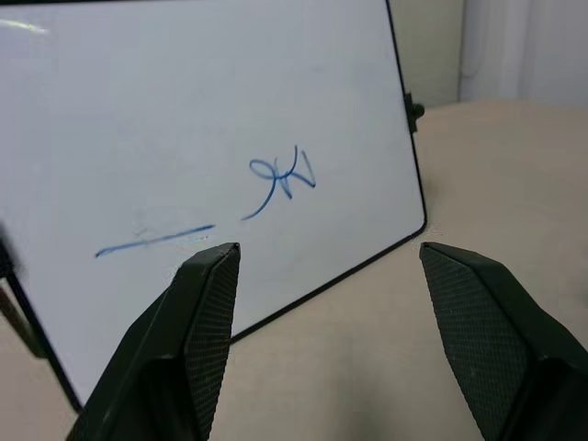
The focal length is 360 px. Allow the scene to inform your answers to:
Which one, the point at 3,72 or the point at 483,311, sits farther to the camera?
the point at 3,72

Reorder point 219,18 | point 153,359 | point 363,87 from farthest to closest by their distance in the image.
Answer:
point 363,87
point 219,18
point 153,359

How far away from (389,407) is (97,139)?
0.227 metres

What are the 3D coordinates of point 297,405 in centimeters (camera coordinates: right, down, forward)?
(0.1, 10.9, 21.3)

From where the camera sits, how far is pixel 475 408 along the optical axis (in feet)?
0.251

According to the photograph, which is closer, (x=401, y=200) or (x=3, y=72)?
(x=3, y=72)

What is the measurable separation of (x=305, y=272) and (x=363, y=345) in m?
0.075

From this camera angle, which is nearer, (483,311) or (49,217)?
(483,311)

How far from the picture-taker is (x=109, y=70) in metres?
0.210

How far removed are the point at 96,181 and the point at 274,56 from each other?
15.0cm

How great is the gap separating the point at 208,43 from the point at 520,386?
24.9 centimetres

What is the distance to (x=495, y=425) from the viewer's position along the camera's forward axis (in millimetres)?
69

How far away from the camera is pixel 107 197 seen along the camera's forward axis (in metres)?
0.215

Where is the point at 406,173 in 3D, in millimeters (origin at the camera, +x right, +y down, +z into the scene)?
(108, -46, 352)

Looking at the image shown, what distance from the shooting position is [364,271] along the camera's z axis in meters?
0.324

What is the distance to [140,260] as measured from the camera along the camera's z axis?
228 mm

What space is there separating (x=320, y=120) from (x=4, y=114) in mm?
203

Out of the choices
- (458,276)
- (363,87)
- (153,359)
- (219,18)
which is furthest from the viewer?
(363,87)

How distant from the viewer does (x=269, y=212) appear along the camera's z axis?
0.901 feet

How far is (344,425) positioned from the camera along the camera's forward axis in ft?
0.642

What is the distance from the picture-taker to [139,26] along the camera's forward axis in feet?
0.708

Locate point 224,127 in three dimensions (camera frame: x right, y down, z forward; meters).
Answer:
(-0.048, -0.065, 0.250)

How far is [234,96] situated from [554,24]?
940mm
